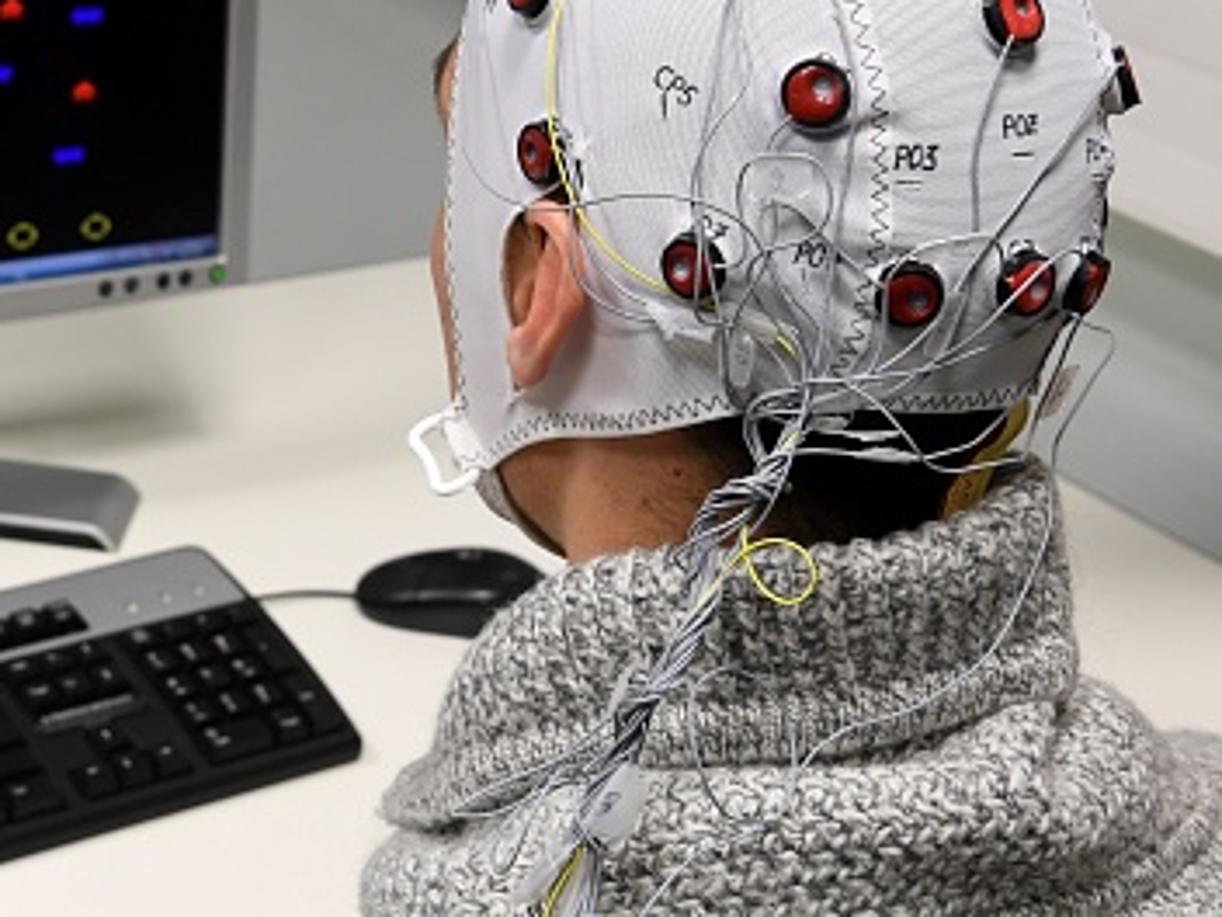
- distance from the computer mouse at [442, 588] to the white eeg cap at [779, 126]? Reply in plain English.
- The direct distance between the computer mouse at [442, 588] and the white eeg cap at [779, 126] works out to 52 cm.
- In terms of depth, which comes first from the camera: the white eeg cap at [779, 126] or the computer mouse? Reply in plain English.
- For the white eeg cap at [779, 126] versus the computer mouse, closer to the camera is the white eeg cap.
